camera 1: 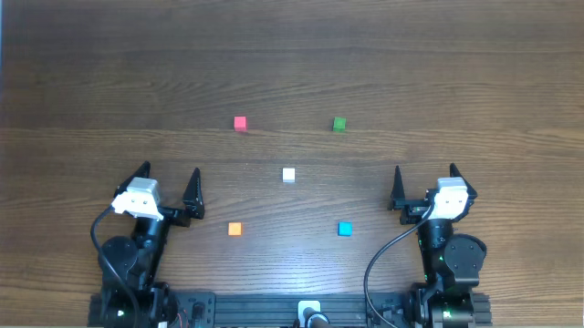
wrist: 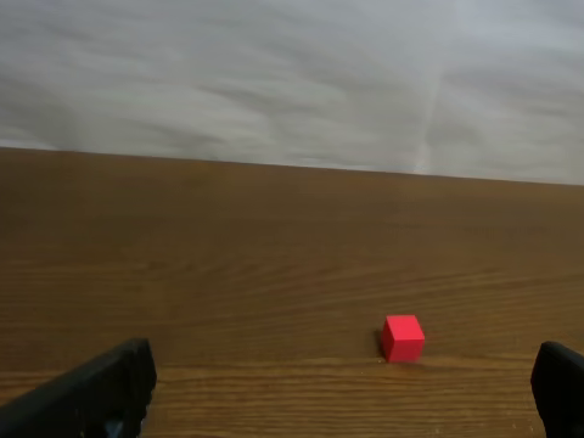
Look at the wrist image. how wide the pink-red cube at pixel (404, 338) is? Just about 3.5 cm.
